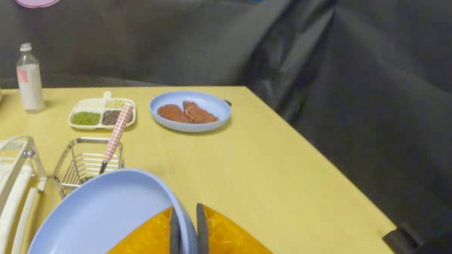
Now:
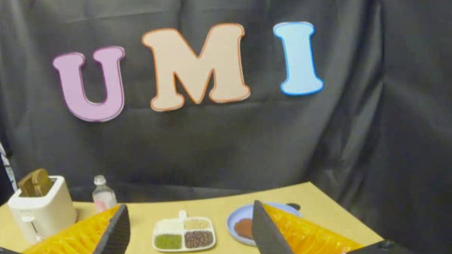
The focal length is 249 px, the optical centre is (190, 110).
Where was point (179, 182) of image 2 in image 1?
[111, 74]
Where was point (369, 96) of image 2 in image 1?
[317, 18]
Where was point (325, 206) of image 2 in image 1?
[257, 108]
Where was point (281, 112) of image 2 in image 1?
[223, 12]
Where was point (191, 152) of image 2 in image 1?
[125, 42]
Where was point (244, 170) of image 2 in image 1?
[177, 67]
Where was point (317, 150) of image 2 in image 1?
[256, 54]
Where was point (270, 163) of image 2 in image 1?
[205, 62]
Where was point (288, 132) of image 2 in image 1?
[227, 34]
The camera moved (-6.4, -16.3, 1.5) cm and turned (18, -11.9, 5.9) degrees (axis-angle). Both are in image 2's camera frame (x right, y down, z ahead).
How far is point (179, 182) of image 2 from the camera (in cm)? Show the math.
Match in image 1: (111, 74)
Lens distortion: too large to triangulate
Depth ≈ 93.6 cm
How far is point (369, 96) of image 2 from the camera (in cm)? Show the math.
Match in image 1: (317, 18)
Lens distortion: too large to triangulate
Depth ≈ 83.1 cm
